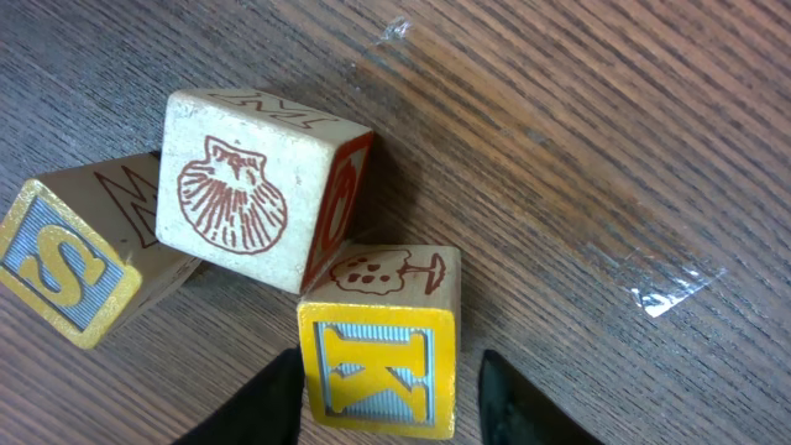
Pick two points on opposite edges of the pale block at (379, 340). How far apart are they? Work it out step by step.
Real size ≈ 2.9 cm
Edge pixels: (301, 338), (458, 343)
Size in the image = sqrt((458 - 301)^2 + (343 - 338)^2) = 157 px
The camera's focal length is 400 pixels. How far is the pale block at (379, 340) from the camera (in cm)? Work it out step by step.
Distance = focal length * real size / size in the image = 400 * 2.9 / 157 = 7.4 cm
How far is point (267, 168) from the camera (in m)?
0.067
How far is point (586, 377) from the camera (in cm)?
10.3
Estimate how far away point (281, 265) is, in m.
0.073
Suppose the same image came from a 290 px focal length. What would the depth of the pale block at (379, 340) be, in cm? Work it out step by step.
Distance = focal length * real size / size in the image = 290 * 2.9 / 157 = 5.4 cm
